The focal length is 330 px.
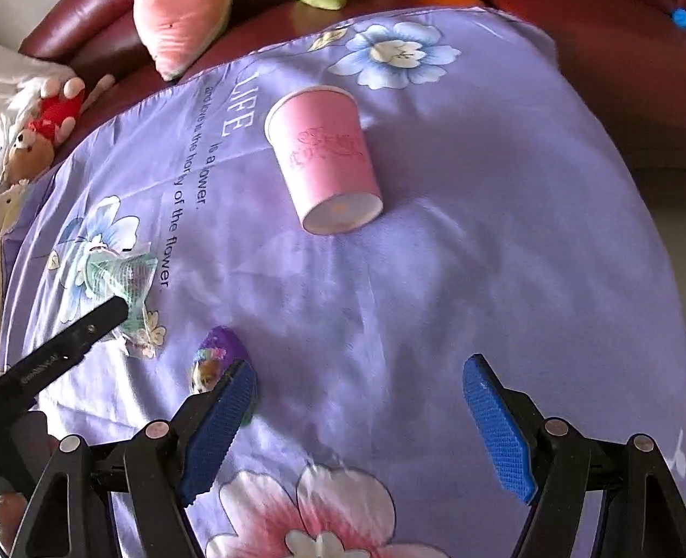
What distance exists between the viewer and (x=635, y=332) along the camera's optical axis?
0.147m

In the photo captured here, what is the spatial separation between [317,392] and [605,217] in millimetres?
228

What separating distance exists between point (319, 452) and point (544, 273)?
0.174 m

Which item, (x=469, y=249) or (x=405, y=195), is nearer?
(x=469, y=249)

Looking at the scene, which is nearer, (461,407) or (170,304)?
(461,407)

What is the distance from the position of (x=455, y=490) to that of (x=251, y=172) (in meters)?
0.285

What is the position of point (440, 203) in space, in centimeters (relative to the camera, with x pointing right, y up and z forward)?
(6.4, 5.0, 21.0)

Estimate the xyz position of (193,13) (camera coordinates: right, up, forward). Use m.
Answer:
(-0.348, 0.596, 0.520)

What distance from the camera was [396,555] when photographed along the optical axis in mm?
144

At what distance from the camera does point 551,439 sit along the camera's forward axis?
6.3cm

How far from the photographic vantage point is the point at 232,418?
9.3 centimetres

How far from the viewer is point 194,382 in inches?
7.63

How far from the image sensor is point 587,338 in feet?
0.518

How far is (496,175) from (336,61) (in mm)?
229

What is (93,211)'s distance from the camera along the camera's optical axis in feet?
1.160

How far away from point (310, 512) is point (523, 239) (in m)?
0.216

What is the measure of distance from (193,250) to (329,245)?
0.406ft

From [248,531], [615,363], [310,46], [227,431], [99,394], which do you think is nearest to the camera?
[227,431]

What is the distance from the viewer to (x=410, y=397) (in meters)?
0.178

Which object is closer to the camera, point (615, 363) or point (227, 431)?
point (227, 431)

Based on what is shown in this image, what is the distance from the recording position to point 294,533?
0.535ft

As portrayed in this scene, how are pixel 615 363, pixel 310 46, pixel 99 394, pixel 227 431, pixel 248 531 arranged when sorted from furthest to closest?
pixel 310 46
pixel 99 394
pixel 248 531
pixel 615 363
pixel 227 431

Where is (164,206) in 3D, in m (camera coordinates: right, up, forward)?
(-0.182, 0.073, 0.299)
